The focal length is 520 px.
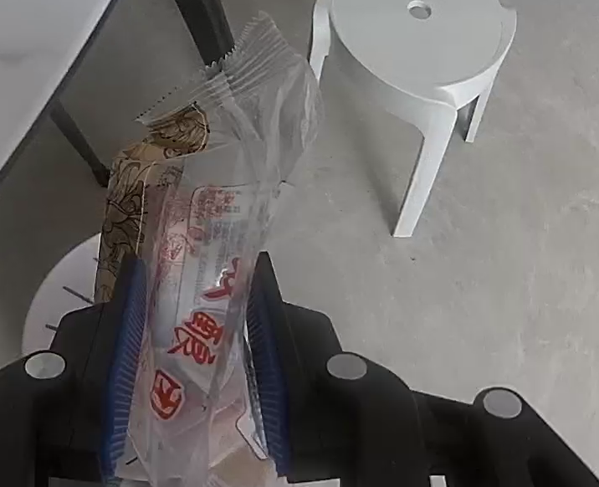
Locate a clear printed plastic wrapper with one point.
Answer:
[218,260]

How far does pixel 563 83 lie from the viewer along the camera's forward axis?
114.5 centimetres

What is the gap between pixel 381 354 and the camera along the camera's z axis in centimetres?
98.4

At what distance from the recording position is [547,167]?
1.085 meters

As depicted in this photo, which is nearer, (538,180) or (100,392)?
(100,392)

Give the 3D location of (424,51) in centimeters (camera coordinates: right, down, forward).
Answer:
(18.0, -25.3, 66.3)

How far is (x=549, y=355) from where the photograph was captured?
38.28 inches

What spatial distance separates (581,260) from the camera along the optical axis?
102.4cm

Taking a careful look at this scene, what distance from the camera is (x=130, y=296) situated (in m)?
0.101

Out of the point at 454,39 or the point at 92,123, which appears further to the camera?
the point at 92,123

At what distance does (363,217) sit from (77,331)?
0.990 meters

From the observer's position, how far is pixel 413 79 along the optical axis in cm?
65.1

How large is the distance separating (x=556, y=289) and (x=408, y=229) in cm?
36.6

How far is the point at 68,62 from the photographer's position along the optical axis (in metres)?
0.289

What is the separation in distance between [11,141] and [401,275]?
852mm

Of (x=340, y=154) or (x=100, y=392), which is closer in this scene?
(x=100, y=392)

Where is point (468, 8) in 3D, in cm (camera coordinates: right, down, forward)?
(26.5, -32.9, 68.2)

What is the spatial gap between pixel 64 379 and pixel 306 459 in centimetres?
3.9
